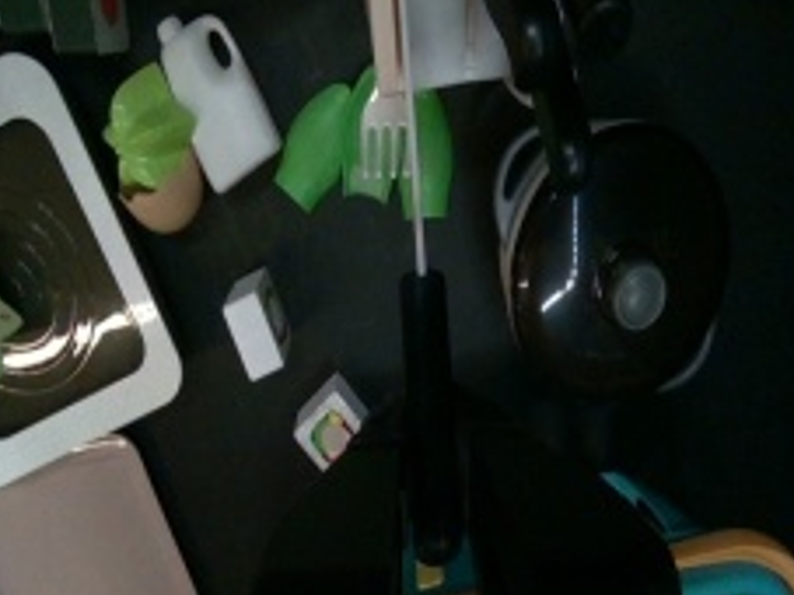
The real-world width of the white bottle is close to 3.4 centimeters.
